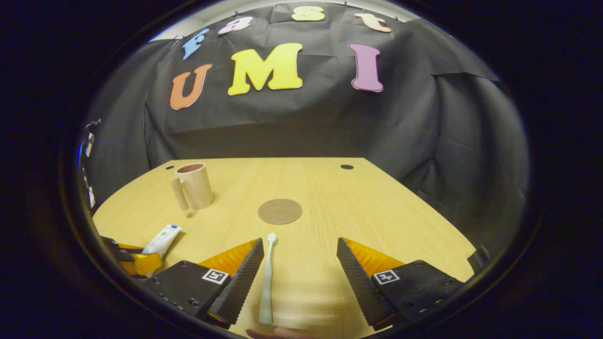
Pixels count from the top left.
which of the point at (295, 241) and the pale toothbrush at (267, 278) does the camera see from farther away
The point at (295, 241)
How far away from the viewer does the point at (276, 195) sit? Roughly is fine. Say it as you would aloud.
Three hundred fifty-nine millimetres
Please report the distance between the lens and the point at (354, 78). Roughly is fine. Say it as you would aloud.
Five hundred ten millimetres
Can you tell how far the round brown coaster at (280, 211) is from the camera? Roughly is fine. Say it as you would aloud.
Two hundred ninety-one millimetres
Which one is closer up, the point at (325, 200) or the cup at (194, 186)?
The cup at (194, 186)
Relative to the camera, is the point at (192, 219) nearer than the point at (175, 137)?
Yes
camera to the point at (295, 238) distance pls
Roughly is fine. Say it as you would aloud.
Two hundred twenty-three millimetres
